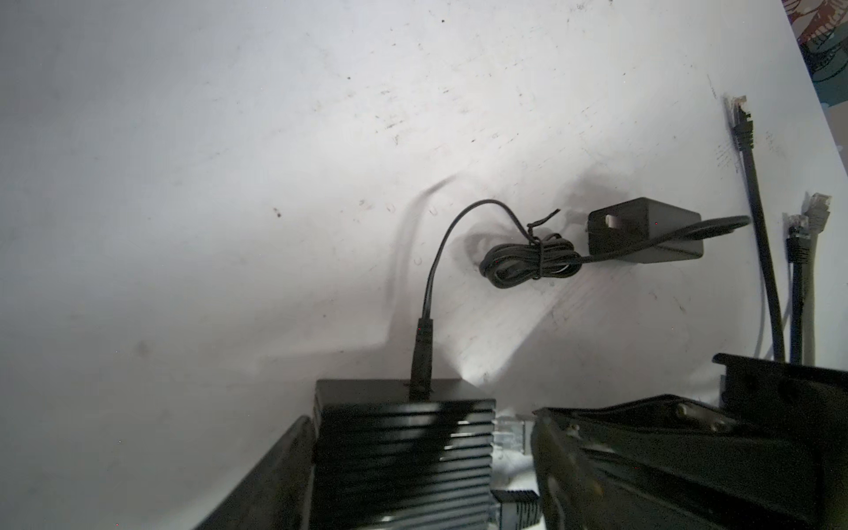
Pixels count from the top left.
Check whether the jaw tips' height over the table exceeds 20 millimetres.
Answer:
yes
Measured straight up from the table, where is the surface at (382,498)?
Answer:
about 25 millimetres
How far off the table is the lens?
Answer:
about 128 millimetres
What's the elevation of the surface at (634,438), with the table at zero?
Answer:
about 47 millimetres
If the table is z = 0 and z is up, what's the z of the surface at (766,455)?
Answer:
about 75 millimetres
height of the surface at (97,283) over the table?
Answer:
about 0 millimetres
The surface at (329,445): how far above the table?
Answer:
about 26 millimetres
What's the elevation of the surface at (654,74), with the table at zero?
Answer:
about 0 millimetres
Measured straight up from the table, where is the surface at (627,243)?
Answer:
about 22 millimetres
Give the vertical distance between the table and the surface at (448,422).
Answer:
about 26 millimetres
